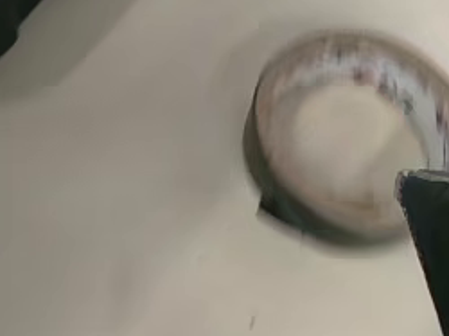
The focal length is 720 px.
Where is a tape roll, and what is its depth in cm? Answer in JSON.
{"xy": [352, 110], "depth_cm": 17.9}
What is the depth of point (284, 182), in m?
0.17
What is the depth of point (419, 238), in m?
0.10
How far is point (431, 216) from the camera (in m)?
0.10
